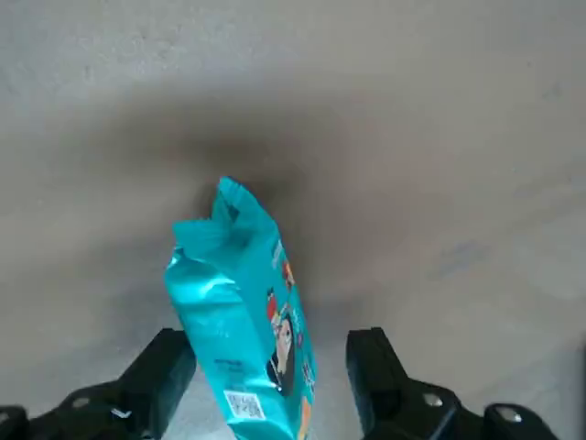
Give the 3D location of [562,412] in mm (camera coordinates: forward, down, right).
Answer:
(277, 148, 210)

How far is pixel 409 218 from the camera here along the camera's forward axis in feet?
0.609

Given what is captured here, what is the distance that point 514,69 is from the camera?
0.173 metres

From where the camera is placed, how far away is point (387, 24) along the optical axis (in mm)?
152

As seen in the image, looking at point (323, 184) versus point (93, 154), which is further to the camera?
point (323, 184)

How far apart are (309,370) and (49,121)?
157 mm

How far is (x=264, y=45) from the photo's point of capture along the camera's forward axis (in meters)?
0.142

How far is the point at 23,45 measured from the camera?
12.4 centimetres

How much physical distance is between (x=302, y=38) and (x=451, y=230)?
0.412 feet

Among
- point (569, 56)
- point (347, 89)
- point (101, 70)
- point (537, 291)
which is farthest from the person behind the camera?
point (537, 291)

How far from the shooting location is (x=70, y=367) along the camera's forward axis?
0.165m

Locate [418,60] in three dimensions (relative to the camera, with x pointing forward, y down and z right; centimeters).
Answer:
(16.0, -7.4, 5.6)

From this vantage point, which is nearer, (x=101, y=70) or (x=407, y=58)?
(x=101, y=70)

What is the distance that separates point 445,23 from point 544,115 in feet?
0.254

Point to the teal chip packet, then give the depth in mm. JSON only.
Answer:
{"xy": [245, 321], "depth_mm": 124}

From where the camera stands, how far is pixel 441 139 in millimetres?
175

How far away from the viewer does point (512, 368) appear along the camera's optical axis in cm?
24.6

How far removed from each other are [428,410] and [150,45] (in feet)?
0.496
